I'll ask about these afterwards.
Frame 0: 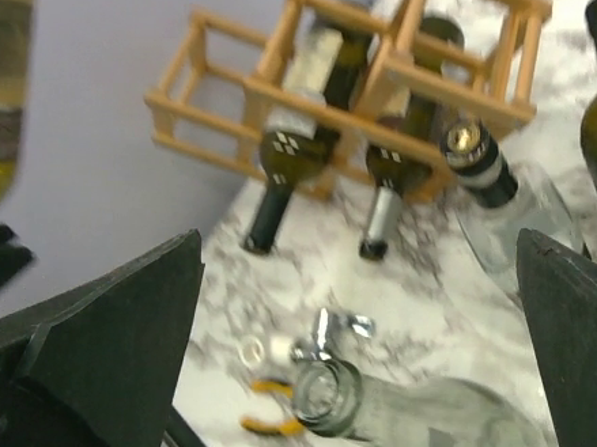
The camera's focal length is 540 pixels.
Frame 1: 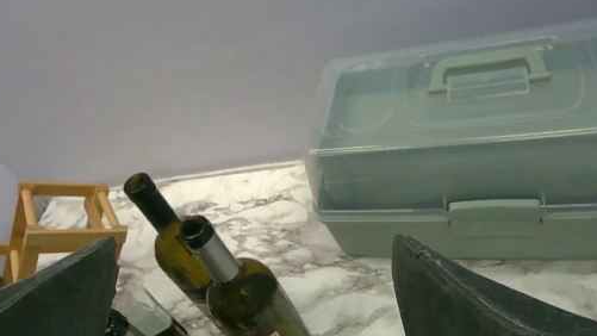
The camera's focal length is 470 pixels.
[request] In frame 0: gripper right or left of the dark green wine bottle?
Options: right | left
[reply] left
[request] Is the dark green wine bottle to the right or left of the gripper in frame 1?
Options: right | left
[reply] left
